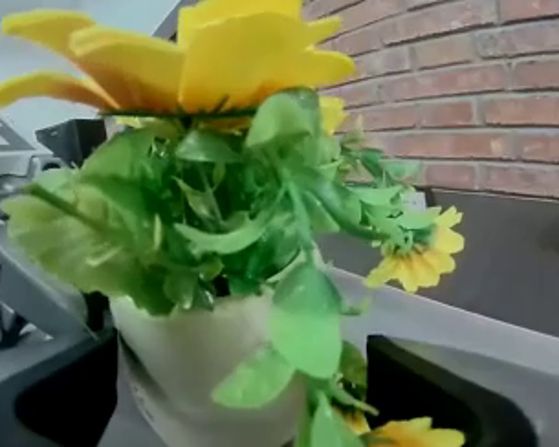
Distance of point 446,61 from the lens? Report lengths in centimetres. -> 43.8 centimeters
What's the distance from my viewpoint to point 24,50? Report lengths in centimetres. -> 240.1 centimeters
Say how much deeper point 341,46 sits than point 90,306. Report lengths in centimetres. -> 47.7 centimeters
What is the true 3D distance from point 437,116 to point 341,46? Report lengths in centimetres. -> 27.0 centimeters
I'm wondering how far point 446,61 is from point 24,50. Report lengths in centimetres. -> 467.9 centimeters
